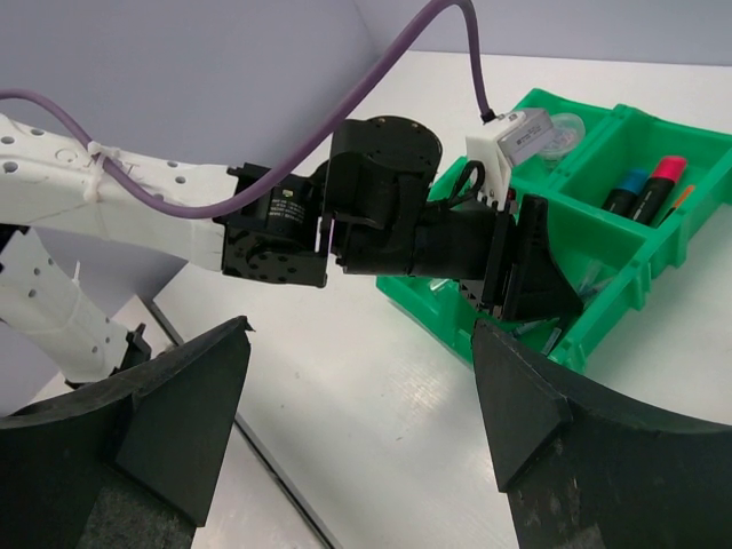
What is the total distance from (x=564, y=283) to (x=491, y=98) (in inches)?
17.45

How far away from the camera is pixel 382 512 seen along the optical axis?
1.372ft

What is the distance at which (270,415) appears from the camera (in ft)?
1.774

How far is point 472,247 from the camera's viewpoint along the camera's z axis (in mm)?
315

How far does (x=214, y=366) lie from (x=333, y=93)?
3.044ft

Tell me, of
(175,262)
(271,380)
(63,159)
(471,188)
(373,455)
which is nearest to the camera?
(63,159)

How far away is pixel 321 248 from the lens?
11.92 inches

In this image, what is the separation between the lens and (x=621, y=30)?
598 mm

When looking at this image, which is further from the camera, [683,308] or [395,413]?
[395,413]

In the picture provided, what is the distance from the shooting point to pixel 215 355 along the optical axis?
119 mm

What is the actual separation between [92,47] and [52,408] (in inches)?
30.41

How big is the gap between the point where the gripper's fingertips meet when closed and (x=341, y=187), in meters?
0.142

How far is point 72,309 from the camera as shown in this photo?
43.0 centimetres

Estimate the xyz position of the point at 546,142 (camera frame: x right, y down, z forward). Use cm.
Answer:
(11.7, -8.8, 30.6)

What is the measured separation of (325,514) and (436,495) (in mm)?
117

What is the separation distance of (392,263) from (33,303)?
32.2cm

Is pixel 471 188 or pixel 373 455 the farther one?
pixel 373 455

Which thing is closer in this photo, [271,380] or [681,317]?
[681,317]

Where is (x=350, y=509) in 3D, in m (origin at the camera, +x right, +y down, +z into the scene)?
(-0.025, 0.231, 0.433)

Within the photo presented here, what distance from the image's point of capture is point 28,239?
1.231 ft

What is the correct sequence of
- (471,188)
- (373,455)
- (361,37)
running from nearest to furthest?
1. (471,188)
2. (373,455)
3. (361,37)

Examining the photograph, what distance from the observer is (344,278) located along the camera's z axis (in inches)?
24.23

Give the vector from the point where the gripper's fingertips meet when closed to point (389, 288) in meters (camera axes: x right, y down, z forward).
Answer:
(0.021, 0.001, 0.367)

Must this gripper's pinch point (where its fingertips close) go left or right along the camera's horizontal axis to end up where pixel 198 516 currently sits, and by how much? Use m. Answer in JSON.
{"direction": "left", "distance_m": 0.037}

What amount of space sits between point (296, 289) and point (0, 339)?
497mm

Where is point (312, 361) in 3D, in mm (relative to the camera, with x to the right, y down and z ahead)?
(-79, 113, 558)

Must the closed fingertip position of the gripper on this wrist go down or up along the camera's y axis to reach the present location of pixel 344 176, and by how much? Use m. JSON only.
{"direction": "up", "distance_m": 0.075}
